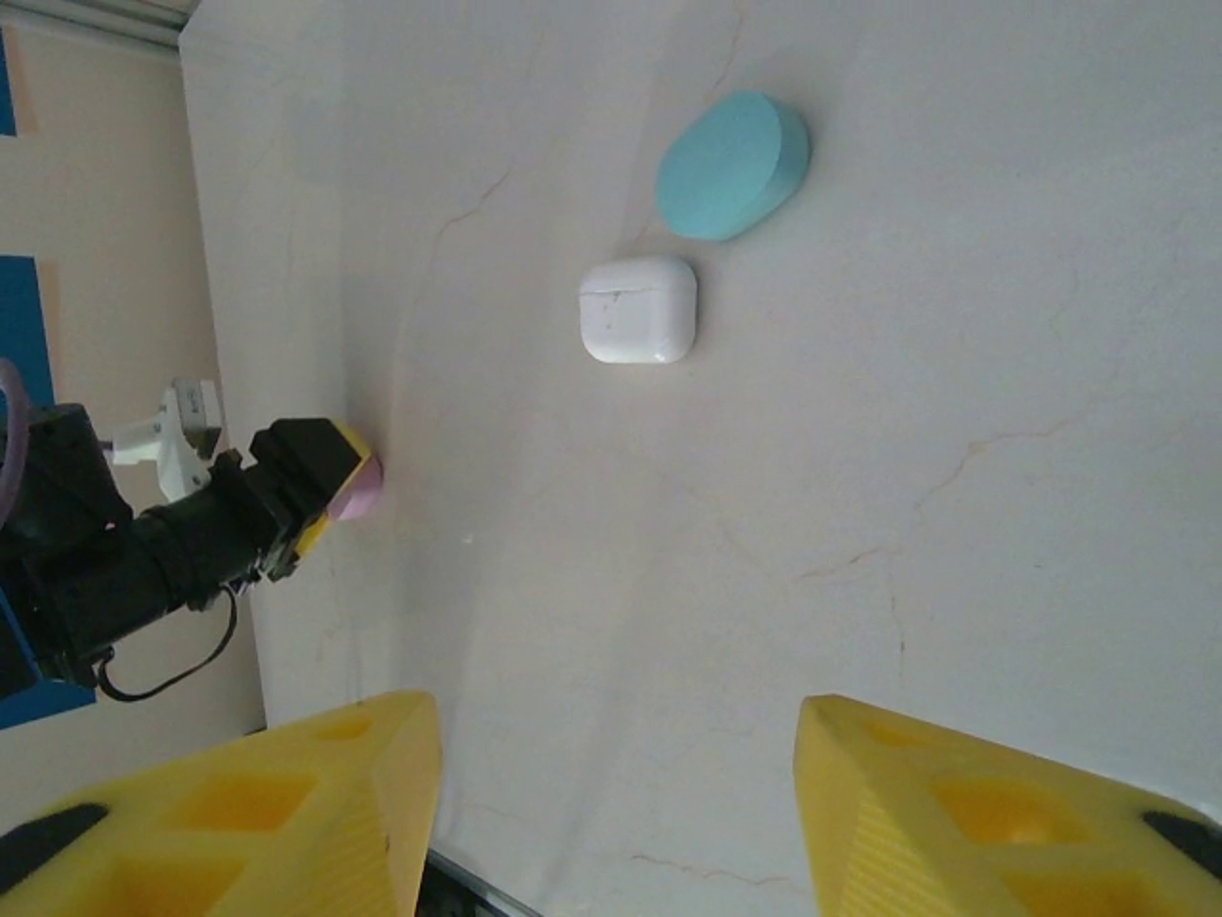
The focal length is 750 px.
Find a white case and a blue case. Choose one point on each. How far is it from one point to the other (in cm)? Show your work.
White case: pixel (640, 312), depth ~ 30.8 cm
Blue case: pixel (732, 167), depth ~ 26.5 cm
Gap across the image ~ 5.3 cm
Depth gap = 30.8 - 26.5 = 4.3 cm
Total distance = sqrt(gap across the image**2 + depth gap**2) = sqrt(5.3**2 + 4.3**2) = 6.8 cm
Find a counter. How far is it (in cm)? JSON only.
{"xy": [993, 574], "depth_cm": 24.1}
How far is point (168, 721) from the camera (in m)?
0.735
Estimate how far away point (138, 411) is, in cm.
72.8
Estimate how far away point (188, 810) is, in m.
0.065
